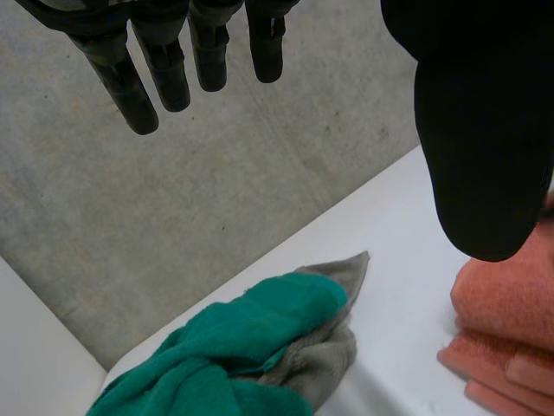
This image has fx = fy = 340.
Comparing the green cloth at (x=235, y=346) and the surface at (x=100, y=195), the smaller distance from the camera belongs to the green cloth at (x=235, y=346).
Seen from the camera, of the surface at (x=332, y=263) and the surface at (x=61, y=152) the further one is the surface at (x=61, y=152).
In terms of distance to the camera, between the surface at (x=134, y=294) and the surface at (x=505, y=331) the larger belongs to the surface at (x=134, y=294).
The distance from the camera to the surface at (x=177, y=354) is 309 mm.
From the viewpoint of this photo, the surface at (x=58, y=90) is 608 mm away.
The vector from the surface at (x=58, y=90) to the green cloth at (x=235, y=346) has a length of 577 mm.
